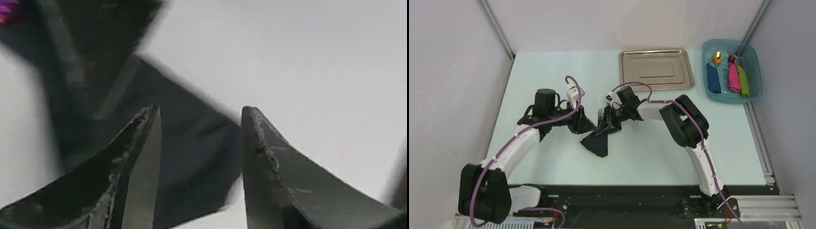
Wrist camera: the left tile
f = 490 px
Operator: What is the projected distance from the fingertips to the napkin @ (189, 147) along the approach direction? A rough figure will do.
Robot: 3 inches
